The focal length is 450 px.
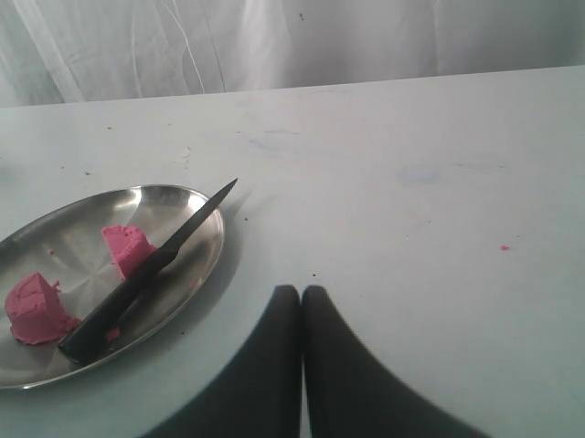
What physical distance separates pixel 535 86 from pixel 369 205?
0.356m

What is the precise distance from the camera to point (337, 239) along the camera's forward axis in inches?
16.69

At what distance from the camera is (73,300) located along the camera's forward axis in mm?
409

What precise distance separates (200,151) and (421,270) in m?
0.375

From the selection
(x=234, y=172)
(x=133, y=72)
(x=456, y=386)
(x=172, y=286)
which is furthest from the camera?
(x=133, y=72)

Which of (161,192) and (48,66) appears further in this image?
(48,66)

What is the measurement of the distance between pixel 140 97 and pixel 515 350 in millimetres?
874

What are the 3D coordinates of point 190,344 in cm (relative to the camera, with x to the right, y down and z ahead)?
(-7.7, 11.4, 34.8)

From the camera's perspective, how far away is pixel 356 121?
2.088ft

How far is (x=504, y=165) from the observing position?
1.586 ft

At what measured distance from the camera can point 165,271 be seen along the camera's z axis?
0.419 metres

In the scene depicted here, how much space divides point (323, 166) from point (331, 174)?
24 millimetres

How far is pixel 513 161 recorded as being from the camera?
0.486 metres

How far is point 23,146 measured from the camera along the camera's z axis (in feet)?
2.524

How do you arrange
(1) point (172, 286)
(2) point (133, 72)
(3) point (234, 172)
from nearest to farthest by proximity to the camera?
(1) point (172, 286), (3) point (234, 172), (2) point (133, 72)

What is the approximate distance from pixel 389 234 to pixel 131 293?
234mm

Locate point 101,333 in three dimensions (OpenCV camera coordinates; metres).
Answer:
(-0.147, 0.106, 0.353)

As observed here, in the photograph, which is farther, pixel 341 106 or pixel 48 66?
pixel 48 66

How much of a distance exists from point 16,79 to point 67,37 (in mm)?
197

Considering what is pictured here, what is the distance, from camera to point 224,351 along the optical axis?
338mm

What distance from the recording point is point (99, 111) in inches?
33.88

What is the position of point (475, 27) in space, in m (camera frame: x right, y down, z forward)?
(0.285, -0.261, 0.701)
